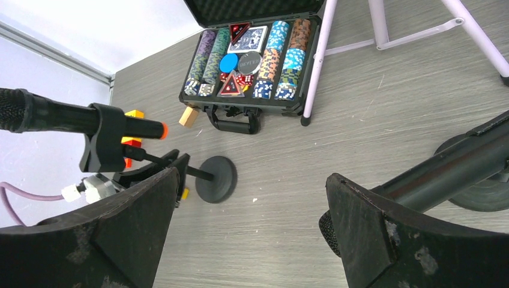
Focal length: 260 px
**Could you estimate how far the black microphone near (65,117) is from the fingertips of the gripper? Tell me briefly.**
Looks like 12 inches.

